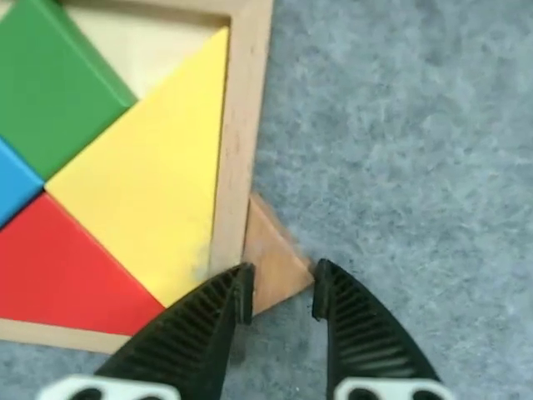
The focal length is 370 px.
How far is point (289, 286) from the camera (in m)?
0.124
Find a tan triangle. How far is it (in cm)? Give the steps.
Pixel: (271, 259)
Edge pixels: (266, 204), (284, 299)
Size in the image = sqrt((284 - 266)^2 + (299 - 204)^2) = 97 px
Actual size: about 3.3 cm
Distance = focal length * actual size / size in the image = 370 * 3.3 / 97 = 12.6 cm
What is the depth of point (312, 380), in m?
0.143
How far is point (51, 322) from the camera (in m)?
0.127
